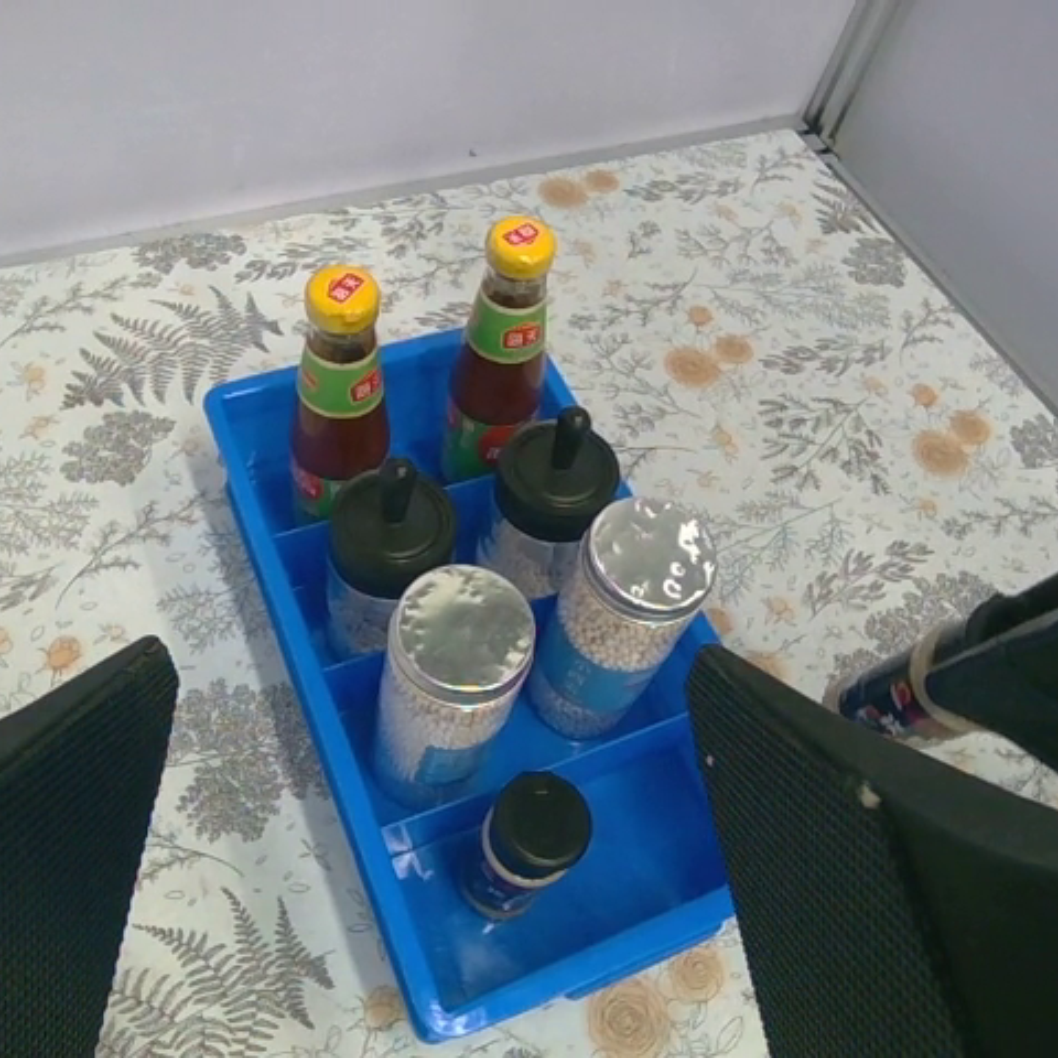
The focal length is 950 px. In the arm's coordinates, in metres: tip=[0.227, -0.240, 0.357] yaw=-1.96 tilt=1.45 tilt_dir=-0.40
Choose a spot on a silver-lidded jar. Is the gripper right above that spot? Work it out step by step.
Silver-lidded jar: at (633, 596)
Where the gripper would land: (366, 989)
Offset right in the image ≈ 0.099 m
Offset up in the image ≈ 0.129 m
Image right, in the arm's axes = (cos(yaw), sin(yaw)) = (cos(-1.96), sin(-1.96)) = (-0.379, -0.925)
Image up, in the arm's axes = (-sin(yaw), cos(yaw)) = (0.925, -0.379)
Move = offset right × image right + offset up × image up = 0.099 × (-0.379, -0.925) + 0.129 × (0.925, -0.379) = (0.082, -0.140) m
New position = tip + move = (0.227, -0.240) + (0.082, -0.140) = (0.309, -0.380) m
Length of the move = √(0.082² + (-0.140)²) = 0.162 m
Lined up (within 0.02 m)? 0.162 ≥ 0.02, so no
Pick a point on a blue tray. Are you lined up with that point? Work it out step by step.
Blue tray: at (666, 876)
Where the gripper would land: (366, 989)
Offset right in the image ≈ 0.149 m
Offset up in the image ≈ 0.055 m
Image right, in the arm's axes = (cos(yaw), sin(yaw)) = (cos(-1.96), sin(-1.96)) = (-0.379, -0.925)
Image up, in the arm's axes = (-sin(yaw), cos(yaw)) = (0.925, -0.379)
Move = offset right × image right + offset up × image up = 0.149 × (-0.379, -0.925) + 0.055 × (0.925, -0.379) = (-0.006, -0.159) m
New position = tip + move = (0.227, -0.240) + (-0.006, -0.159) = (0.221, -0.399) m
Length of the move = √((-0.006)² + (-0.159)²) = 0.159 m
Lined up (within 0.02 m)? 0.159 ≥ 0.02, so no
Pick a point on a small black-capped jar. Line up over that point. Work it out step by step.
Small black-capped jar: at (393, 516)
Where the gripper would land: (366, 989)
Offset right in the image ≈ -0.001 m
Offset up in the image ≈ 0.183 m
Image right, in the arm's axes = (cos(yaw), sin(yaw)) = (cos(-1.96), sin(-1.96)) = (-0.379, -0.925)
Image up, in the arm's axes = (-sin(yaw), cos(yaw)) = (0.925, -0.379)
Move = offset right × image right + offset up × image up = -0.001 × (-0.379, -0.925) + 0.183 × (0.925, -0.379) = (0.170, -0.068) m
New position = tip + move = (0.227, -0.240) + (0.170, -0.068) = (0.397, -0.308) m
Length of the move = √(0.170² + (-0.068)²) = 0.183 m
Lined up before moving (within 0.02 m)? 0.183 ≥ 0.02, so no
